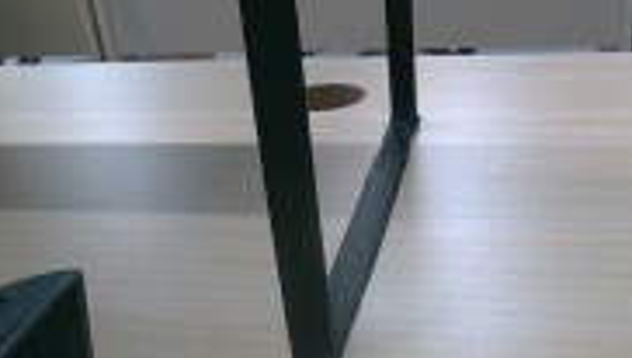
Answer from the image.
measured depth of the black rack leg at [300, 179] (centimetres) = 23
measured depth of the point at [168, 116] (centimetres) = 51
line length the point at [501, 262] to the point at [67, 196] (centimetres) = 23
the point at [581, 283] range from camera (centimetres) = 28
the point at [248, 192] depth (centimetres) = 39
the point at [289, 64] camera distance (centimetres) = 21
the point at [533, 39] camera range (centimetres) = 156
measured depth of the point at [501, 262] (centimetres) = 30
